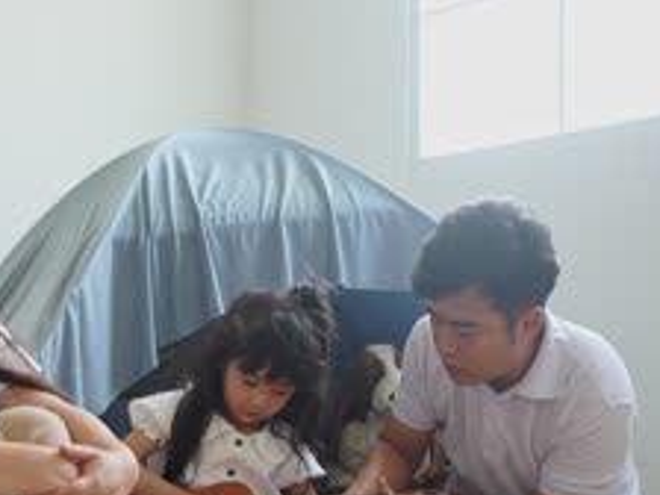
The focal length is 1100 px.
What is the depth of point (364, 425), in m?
1.839
